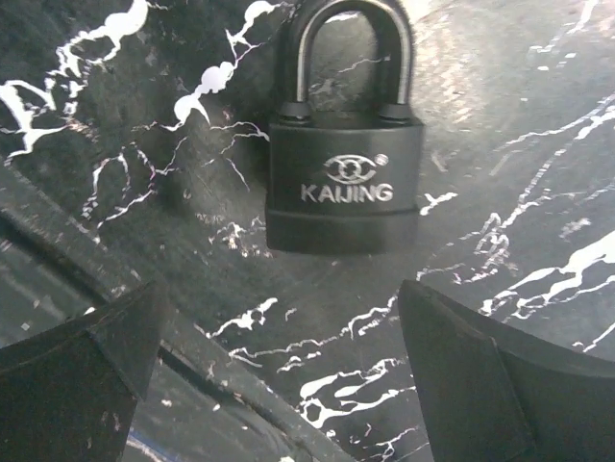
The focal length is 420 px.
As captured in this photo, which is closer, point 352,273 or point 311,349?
point 352,273

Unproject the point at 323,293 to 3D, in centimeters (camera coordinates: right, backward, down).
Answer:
(0.7, -20.3, 3.0)

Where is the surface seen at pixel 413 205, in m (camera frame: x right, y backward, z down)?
(0.039, -0.154, -0.009)

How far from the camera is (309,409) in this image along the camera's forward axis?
0.821 feet

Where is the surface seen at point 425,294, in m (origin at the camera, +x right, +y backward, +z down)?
(0.035, -0.127, 0.019)

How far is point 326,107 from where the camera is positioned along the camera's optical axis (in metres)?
0.156

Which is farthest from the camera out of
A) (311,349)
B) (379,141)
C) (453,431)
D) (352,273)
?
(311,349)

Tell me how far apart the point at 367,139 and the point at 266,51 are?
0.047 m

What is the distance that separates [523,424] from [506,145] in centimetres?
12.1

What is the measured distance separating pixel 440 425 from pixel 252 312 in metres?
0.116

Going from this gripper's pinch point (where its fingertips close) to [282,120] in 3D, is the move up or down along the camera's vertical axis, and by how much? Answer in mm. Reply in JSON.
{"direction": "up", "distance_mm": 56}

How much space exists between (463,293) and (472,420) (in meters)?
0.121

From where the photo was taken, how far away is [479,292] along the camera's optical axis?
206 millimetres

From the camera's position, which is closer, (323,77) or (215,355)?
(323,77)

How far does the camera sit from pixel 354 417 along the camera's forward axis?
25.6 centimetres

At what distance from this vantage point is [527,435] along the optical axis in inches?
2.83

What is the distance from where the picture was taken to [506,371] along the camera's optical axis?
79 millimetres

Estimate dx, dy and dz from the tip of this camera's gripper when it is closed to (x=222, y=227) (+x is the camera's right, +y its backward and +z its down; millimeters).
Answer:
(-22, -32, -21)

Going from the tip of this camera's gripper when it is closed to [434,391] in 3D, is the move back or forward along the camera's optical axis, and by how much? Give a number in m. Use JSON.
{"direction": "back", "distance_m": 0.034}

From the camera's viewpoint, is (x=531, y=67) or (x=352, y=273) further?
(x=352, y=273)

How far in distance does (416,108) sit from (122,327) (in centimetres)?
12.5

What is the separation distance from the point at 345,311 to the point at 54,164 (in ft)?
0.478

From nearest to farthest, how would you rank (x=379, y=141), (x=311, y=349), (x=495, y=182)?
1. (x=379, y=141)
2. (x=495, y=182)
3. (x=311, y=349)

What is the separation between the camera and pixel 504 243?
19.1 cm

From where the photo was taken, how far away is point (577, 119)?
0.531ft

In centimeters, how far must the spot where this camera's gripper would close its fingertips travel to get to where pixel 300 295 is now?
5.7

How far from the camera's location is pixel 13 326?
0.209m
